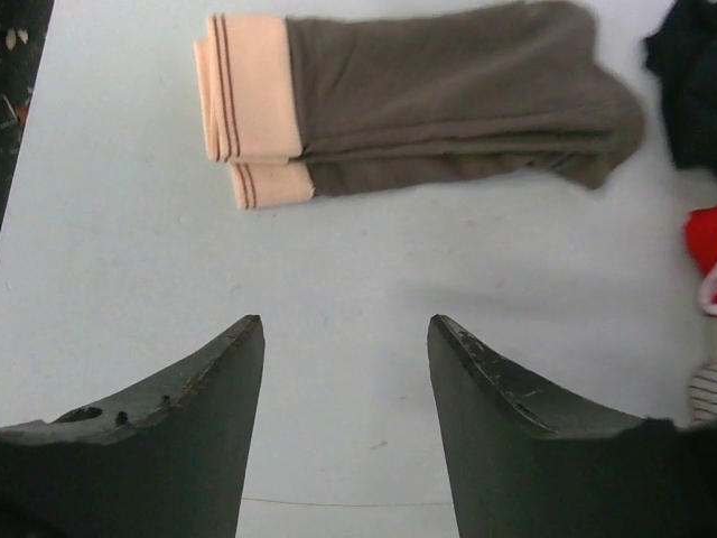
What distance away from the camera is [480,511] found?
0.09 metres

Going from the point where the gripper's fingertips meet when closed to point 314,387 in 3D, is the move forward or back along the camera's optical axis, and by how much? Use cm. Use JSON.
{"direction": "forward", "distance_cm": 8.6}

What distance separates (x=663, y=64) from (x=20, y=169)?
36.6 centimetres

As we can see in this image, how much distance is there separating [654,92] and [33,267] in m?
0.37

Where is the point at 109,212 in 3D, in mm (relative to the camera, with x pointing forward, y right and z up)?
(210, -111, 25)

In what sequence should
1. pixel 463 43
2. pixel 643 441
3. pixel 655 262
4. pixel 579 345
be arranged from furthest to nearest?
pixel 655 262, pixel 579 345, pixel 463 43, pixel 643 441

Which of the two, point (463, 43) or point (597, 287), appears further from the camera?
point (597, 287)

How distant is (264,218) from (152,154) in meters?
0.06

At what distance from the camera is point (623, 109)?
268mm

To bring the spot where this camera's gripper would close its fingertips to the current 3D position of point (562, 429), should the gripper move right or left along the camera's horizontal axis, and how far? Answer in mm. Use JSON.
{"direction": "right", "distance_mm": 31}

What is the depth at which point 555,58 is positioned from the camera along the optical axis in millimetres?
261

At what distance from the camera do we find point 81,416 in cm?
7.3

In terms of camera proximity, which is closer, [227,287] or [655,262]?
[227,287]

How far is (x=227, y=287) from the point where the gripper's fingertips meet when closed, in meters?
0.10

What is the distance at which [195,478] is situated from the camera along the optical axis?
82 millimetres

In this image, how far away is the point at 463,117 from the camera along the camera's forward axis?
10.00 inches

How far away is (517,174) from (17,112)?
0.26 m

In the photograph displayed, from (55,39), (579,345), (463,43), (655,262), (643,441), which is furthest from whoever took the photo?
(655,262)

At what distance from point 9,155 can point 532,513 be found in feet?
0.82

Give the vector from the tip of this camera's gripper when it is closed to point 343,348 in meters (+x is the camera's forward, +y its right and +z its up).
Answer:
(0.091, -0.004, -0.022)

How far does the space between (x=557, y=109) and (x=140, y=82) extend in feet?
0.68

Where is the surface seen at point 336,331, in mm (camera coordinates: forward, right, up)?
(240, -11, -31)

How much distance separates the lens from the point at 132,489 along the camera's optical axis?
0.06m

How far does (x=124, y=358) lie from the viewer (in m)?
0.21

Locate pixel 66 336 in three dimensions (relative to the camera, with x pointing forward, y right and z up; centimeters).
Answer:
(20.2, -12.5, -2.9)

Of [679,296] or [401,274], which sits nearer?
[401,274]

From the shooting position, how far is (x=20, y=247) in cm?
19.8
